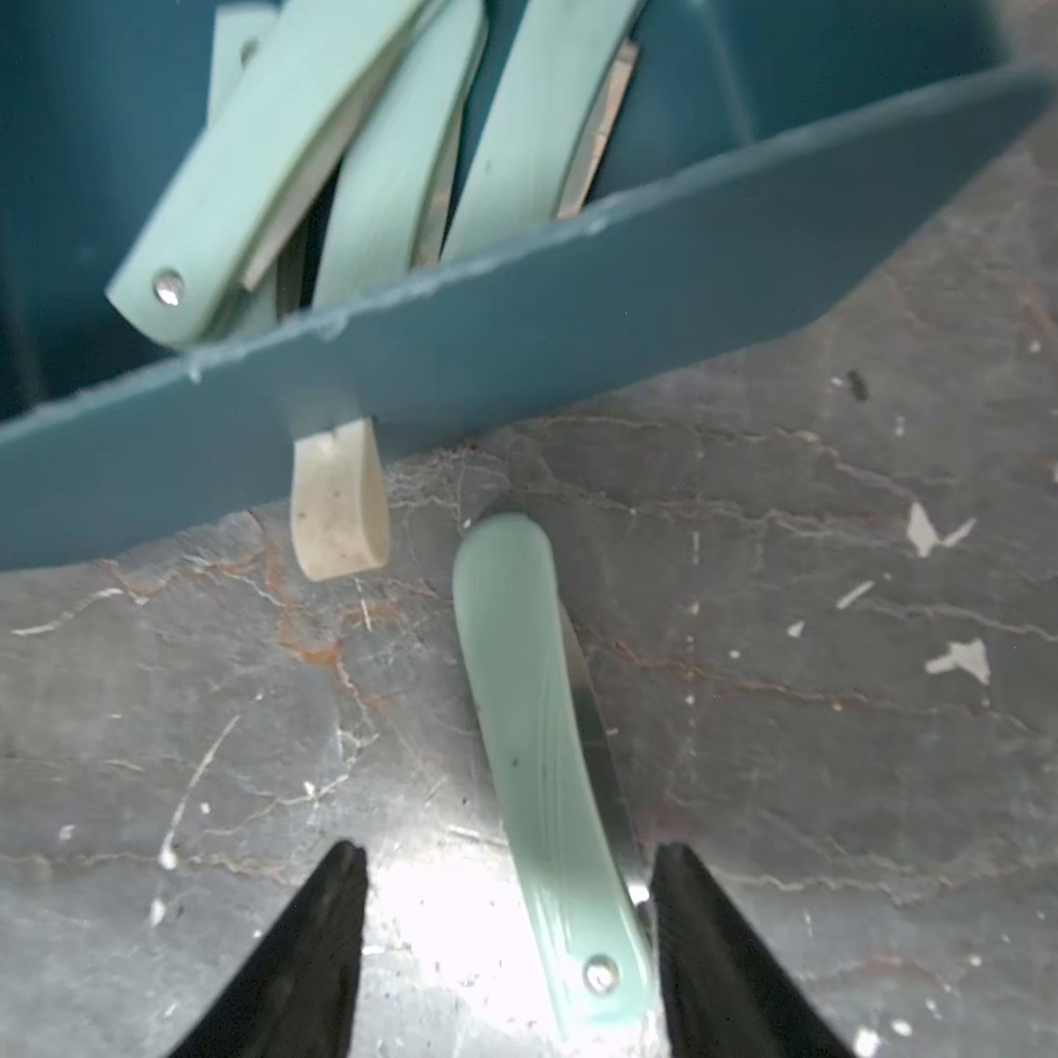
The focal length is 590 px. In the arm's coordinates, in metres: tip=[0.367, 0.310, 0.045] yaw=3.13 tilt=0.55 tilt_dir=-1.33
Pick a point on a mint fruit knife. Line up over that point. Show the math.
Mint fruit knife: at (541, 733)
Where the gripper would land: (540, 805)
Gap right in the picture ≈ 0.001 m
Gap up in the picture ≈ 0.014 m
Picture right, in the arm's axes = (cos(yaw), sin(yaw)) = (cos(3.13), sin(3.13)) = (-1.000, 0.012)
Picture up, in the arm's axes = (-sin(yaw), cos(yaw)) = (-0.012, -1.000)
Move = gap right × picture right + gap up × picture up = 0.001 × (-1.000, 0.012) + 0.014 × (-0.012, -1.000) = (-0.001, -0.014) m
Target = tip + move = (0.367, 0.310) + (-0.001, -0.014) = (0.366, 0.296) m
Length of the move = √((-0.001)² + (-0.014)²) = 0.014 m
Lined up before the move (within 0.02 m)? 0.014 < 0.02, so yes
